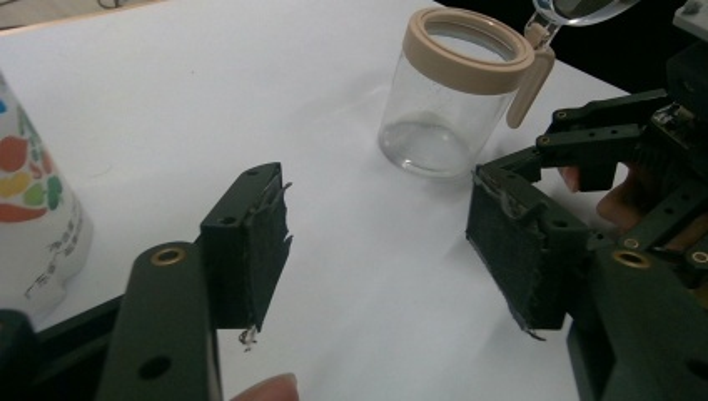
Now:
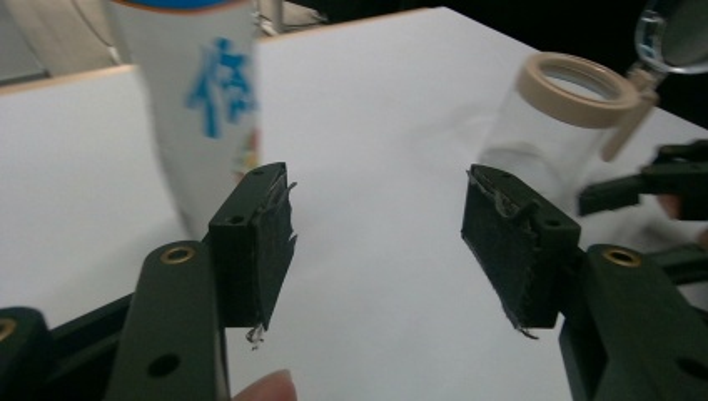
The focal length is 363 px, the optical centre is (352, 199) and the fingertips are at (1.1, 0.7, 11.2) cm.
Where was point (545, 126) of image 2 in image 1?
[443, 94]
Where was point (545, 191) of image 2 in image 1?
[454, 164]
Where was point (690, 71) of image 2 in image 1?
[583, 22]
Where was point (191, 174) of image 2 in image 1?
out of view
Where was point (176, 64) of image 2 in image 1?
out of view
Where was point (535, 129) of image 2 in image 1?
[434, 97]
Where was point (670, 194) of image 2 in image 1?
[570, 165]
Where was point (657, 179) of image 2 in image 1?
[555, 150]
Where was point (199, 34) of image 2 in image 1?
out of view
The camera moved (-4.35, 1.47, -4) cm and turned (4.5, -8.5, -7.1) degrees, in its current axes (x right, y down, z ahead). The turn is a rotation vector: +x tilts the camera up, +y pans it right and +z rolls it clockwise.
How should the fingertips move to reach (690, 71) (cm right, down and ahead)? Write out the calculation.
Same point in image 1: (583, 22)
Lens distortion: small
With the camera's turn undone = (583, 22) rotated by (-4.5, 8.5, 7.1) degrees = (678, 73)
Disparity in x = 678 − 690 = -12 px
Pixels from centre = 678 − 352 = 326 px
Depth = (focal length × move right − pixels from centre × move ahead) / disparity = (363 × (-4.35) − 326 × (-4)) / (-12) = (-1579.05 − (-1304)) / (-12) = -275.05 / (-12) = 22.9 cm
Right of the camera ≈ 21.5 cm
Down from the camera ≈ -8.2 cm
From the fingertips = (right, down, depth) − fingertips = (21.5, -8.2, 22.9) − (1.1, 0.7, 11.2) = (20.4, -8.9, 11.7) cm
Between the fingers? no
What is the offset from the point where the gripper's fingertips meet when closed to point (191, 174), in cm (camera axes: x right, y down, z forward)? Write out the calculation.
Same point in image 1: out of view, so can't triangulate
Depth by eye ≈ 16.8 cm
Right of the camera = (x − centre x) × depth / focal length = (191 − 352) × 16.8 / 363 = -7.5 cm
Down from the camera = (y − centre y) × depth / focal length = (174 − 199) × 16.8 / 363 = -1.2 cm
From the fingertips = (right, down, depth) − fingertips = (-7.5, -1.2, 16.8) − (1.1, 0.7, 11.2) = (-8.6, -1.9, 5.6) cm
Between the fingers? no
